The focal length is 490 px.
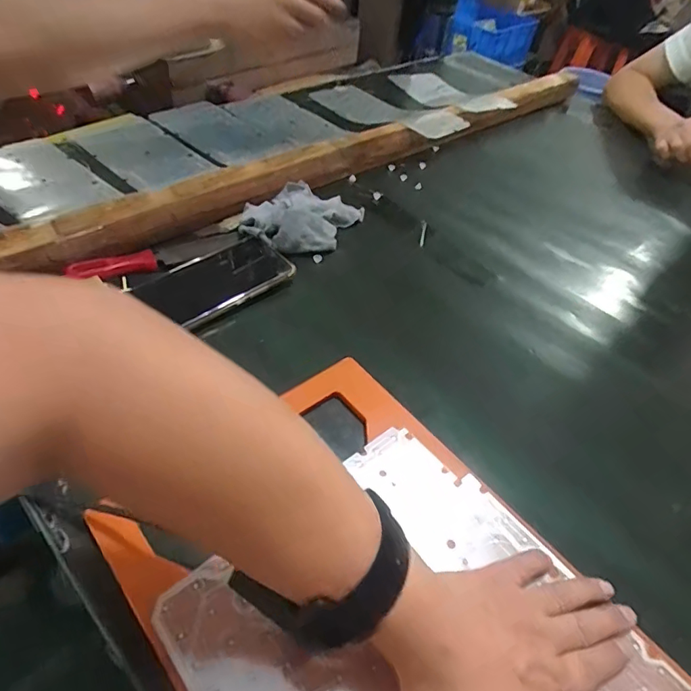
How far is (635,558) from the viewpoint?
516 millimetres

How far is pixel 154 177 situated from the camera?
69.2 cm

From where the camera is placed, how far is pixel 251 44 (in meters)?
0.841

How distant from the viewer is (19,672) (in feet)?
3.069

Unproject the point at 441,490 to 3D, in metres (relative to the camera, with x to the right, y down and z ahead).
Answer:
(0.072, 0.109, 0.373)

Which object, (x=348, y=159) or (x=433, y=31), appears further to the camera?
(x=433, y=31)

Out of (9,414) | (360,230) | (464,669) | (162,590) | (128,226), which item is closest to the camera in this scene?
(9,414)

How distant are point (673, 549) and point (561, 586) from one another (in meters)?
0.281

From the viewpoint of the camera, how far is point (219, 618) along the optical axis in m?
0.298

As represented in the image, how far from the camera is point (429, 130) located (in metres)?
0.752

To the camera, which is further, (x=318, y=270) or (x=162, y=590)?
(x=318, y=270)

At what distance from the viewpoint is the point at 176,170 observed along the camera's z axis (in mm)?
700

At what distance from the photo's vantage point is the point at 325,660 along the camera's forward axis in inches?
11.45

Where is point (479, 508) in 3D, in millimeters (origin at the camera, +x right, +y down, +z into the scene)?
(99, 120, 364)

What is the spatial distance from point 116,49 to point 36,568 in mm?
944

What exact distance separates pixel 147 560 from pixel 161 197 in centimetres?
39.7

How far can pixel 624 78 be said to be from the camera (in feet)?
3.163

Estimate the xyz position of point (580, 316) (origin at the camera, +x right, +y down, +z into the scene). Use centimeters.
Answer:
(28.8, -3.6, 60.5)

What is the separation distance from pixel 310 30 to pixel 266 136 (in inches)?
11.89

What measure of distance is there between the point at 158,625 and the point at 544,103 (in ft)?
3.425

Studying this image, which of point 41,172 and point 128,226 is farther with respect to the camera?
point 41,172

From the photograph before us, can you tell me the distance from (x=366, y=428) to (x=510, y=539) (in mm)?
134

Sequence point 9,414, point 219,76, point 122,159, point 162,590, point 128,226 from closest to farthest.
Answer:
point 9,414, point 162,590, point 128,226, point 122,159, point 219,76
